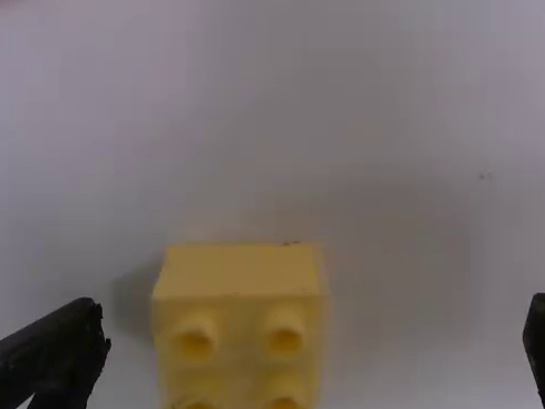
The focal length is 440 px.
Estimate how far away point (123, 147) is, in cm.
8.8
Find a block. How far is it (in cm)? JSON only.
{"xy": [239, 311], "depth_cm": 7.8}
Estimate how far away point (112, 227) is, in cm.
9.3
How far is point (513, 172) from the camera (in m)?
0.097
